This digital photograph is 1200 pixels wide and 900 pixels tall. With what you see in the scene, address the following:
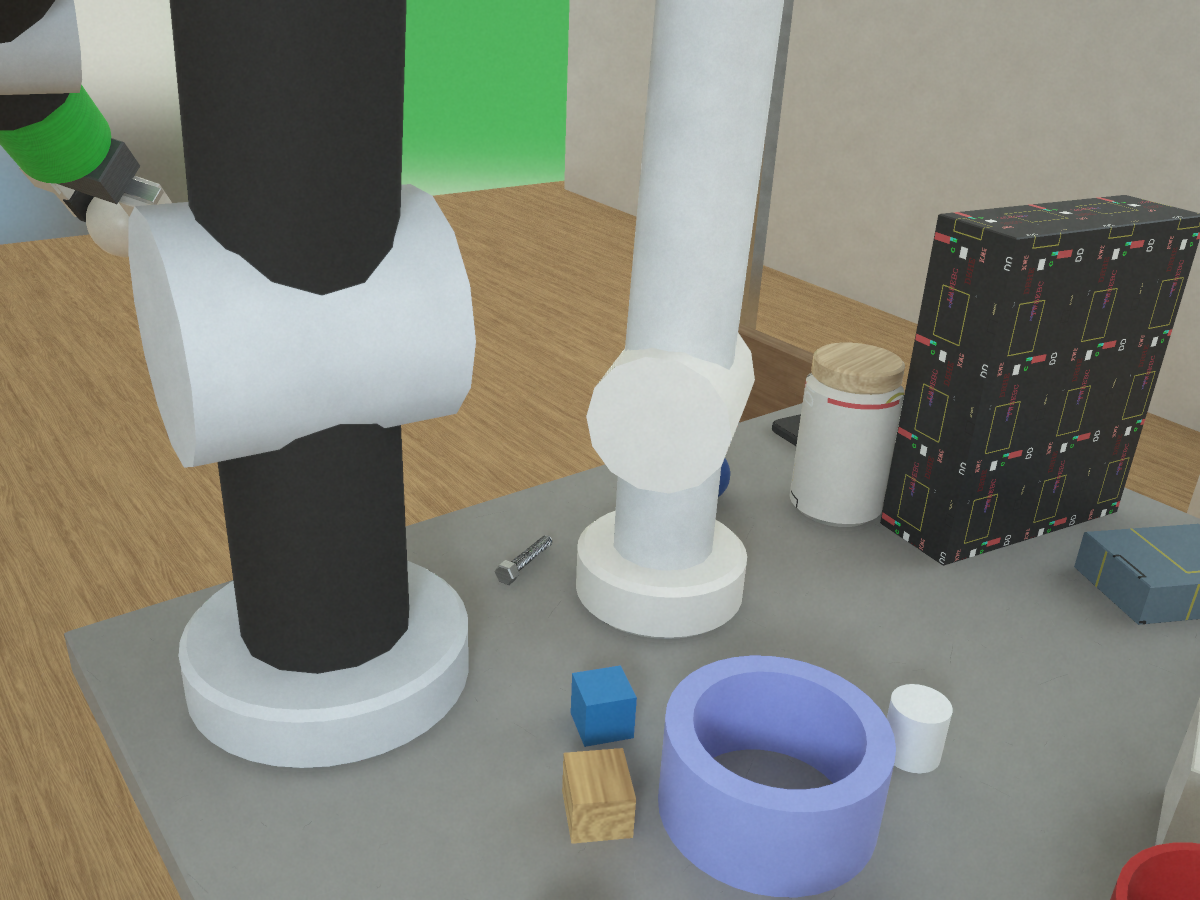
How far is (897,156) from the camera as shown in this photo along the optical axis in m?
3.83

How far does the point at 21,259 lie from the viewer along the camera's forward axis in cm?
415.3

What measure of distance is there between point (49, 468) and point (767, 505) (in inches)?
94.32

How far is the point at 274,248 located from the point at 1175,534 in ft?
1.90

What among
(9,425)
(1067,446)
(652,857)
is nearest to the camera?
(652,857)

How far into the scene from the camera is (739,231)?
51.2 cm

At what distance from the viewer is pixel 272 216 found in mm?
389

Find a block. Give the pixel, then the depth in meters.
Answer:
(598,795), 0.449 meters

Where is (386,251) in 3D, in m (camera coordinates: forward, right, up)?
(0.428, -0.088, 0.082)

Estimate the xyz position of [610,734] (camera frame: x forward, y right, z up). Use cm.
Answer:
(51.0, 0.5, -14.0)

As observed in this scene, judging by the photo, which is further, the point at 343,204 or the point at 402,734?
the point at 402,734

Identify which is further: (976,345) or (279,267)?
(976,345)

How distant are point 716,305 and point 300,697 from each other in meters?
0.28

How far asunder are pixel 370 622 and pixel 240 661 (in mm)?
67

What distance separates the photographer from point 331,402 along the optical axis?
429 millimetres

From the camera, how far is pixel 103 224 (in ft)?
2.68

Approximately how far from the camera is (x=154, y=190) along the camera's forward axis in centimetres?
77.1

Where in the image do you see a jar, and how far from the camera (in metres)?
(847, 433), 0.677 metres

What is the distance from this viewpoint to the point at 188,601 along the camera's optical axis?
603 millimetres
